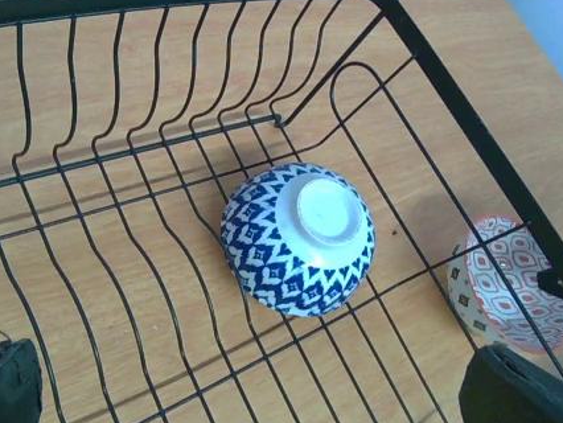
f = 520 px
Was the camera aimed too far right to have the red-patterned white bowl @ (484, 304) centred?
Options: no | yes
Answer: no
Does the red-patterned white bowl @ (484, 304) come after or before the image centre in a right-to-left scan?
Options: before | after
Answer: before
